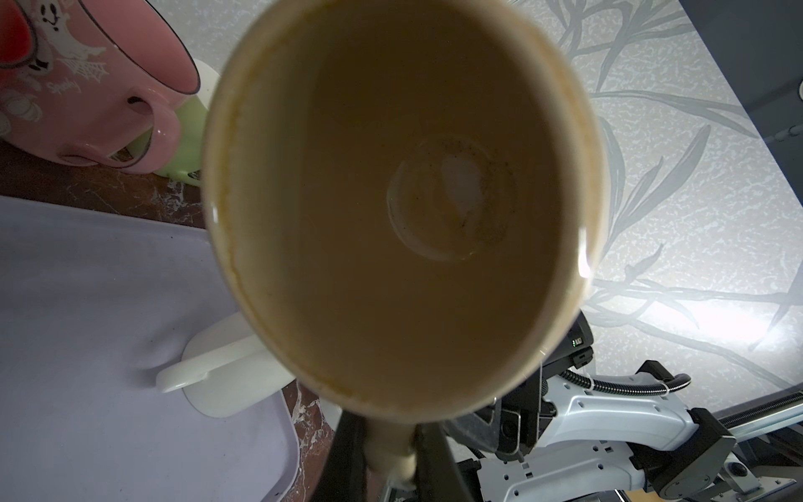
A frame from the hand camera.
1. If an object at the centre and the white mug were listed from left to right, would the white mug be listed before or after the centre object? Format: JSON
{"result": "before"}
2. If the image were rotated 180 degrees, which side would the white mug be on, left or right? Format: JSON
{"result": "right"}
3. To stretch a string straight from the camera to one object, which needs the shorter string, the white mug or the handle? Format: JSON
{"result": "the handle"}
